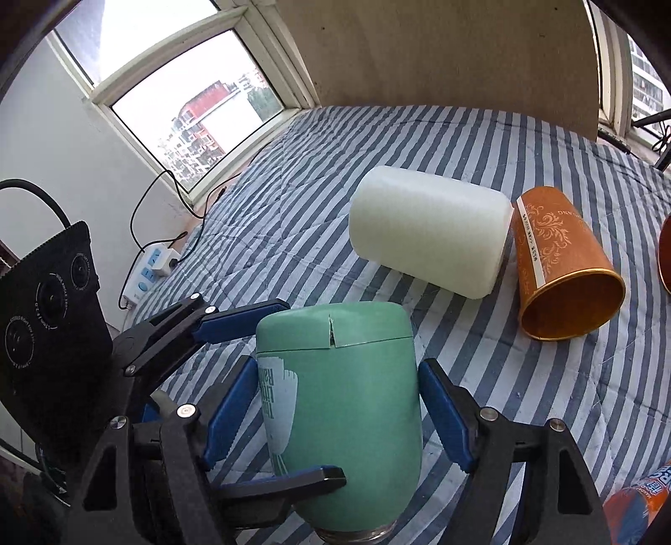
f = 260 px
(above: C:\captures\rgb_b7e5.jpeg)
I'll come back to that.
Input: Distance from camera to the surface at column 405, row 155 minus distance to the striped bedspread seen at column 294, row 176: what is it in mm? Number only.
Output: -69
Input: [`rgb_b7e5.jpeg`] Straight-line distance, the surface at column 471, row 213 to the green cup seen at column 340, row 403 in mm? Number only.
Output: 114
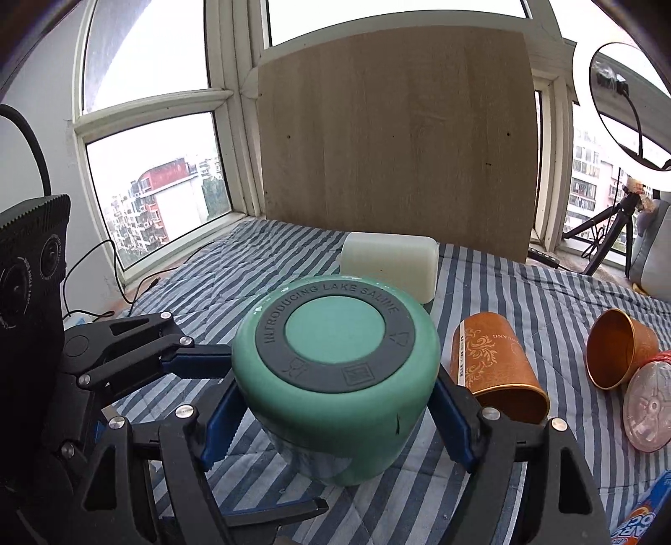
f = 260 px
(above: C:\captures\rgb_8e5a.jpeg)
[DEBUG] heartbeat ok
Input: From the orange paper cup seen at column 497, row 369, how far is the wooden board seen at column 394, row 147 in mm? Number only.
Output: 384
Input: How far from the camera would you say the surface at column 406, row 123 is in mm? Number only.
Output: 349
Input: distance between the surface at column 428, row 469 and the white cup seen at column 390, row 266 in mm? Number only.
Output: 185
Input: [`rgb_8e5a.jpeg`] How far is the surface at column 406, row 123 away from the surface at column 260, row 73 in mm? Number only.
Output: 375
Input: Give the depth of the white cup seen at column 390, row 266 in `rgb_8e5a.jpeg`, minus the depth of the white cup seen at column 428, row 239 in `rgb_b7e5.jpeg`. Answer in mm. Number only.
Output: 114
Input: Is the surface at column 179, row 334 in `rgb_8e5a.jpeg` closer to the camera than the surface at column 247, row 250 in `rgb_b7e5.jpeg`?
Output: Yes
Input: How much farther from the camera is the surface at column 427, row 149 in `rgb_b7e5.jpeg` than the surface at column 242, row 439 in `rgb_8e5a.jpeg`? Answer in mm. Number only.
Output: 103
